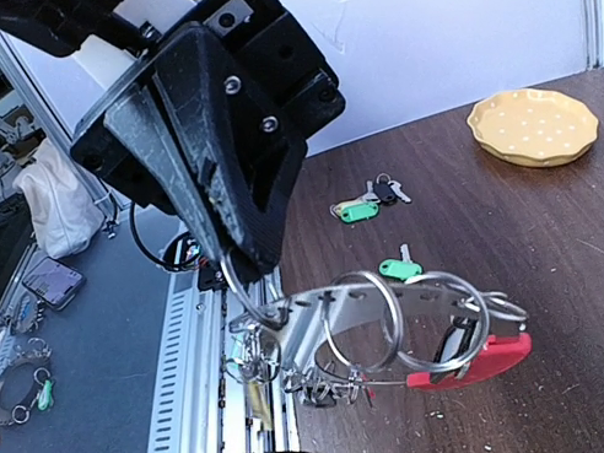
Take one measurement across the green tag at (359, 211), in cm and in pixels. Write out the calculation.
Actual span ~ 5.0 cm
Opposite edges: (340, 216), (378, 207)
Span in the image = sqrt((378 - 340)**2 + (216 - 207)**2) = 39 px
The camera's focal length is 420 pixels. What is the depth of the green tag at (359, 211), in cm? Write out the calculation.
Depth = focal length * actual span / span in the image = 420 * 5.0 / 39 = 53.8 cm
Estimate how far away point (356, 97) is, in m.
0.665
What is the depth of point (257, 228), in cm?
10.4
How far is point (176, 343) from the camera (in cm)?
48.4
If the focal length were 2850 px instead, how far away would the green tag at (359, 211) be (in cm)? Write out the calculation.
Depth = focal length * actual span / span in the image = 2850 * 5.0 / 39 = 365.4 cm
